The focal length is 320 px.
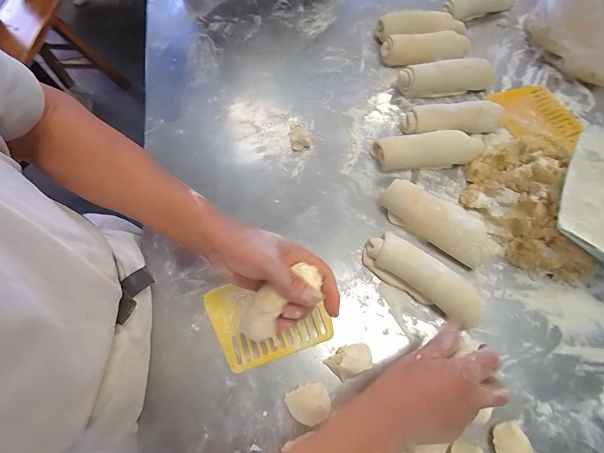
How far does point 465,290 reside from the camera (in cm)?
41.4

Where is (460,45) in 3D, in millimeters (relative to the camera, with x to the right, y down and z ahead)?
(313, -357, 622)

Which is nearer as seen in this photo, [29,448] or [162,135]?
[29,448]

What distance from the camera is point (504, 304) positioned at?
44.7 cm

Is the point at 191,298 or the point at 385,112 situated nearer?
the point at 191,298

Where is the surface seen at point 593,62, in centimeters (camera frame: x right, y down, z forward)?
(54.1, -30.3, 57.9)

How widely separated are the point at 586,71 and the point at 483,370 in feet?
2.046

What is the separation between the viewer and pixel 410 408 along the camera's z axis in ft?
0.978

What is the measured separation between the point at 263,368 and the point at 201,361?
84 mm

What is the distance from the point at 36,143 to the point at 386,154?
0.465 m

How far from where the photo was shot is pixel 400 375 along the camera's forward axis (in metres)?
0.324

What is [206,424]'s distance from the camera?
410 mm

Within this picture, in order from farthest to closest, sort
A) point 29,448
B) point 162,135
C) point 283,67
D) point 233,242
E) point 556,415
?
point 283,67, point 162,135, point 556,415, point 233,242, point 29,448

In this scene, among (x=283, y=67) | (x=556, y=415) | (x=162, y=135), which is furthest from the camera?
(x=283, y=67)

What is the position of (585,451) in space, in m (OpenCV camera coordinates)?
(0.336, 0.267, 0.376)

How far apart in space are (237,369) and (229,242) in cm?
19.5

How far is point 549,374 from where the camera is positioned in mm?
410

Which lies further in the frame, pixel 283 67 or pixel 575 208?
pixel 283 67

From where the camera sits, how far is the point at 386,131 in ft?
1.873

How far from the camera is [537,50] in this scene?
63.3cm

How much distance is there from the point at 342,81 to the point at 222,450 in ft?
2.093

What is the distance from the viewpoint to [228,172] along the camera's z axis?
549 millimetres

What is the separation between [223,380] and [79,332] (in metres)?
0.218
